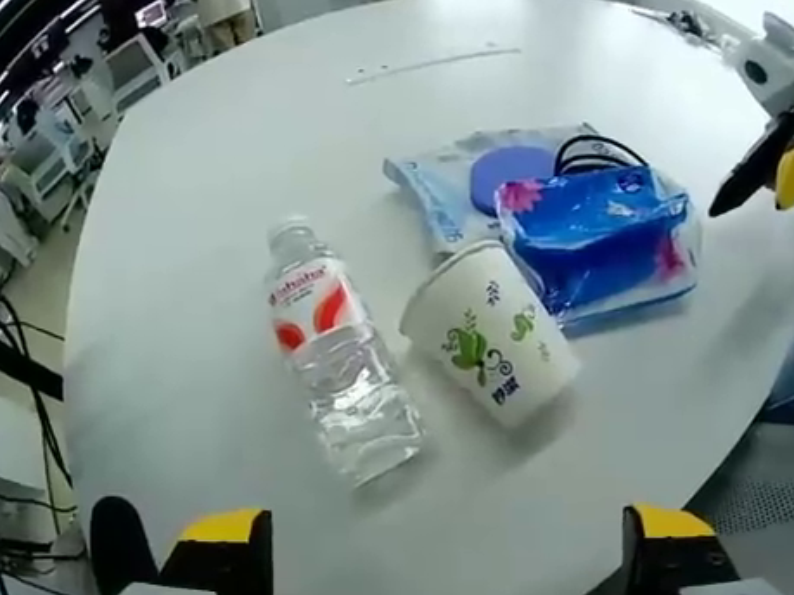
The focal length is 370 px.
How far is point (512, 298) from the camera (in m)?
0.17
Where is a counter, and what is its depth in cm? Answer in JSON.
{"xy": [229, 166], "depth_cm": 32.0}
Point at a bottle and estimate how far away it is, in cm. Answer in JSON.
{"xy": [338, 374], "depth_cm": 17.3}
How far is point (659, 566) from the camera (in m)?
0.06
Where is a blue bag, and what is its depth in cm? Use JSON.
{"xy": [601, 239], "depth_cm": 20.9}
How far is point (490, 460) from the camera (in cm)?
20.2
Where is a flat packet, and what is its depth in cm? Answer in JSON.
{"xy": [447, 182], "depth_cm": 27.0}
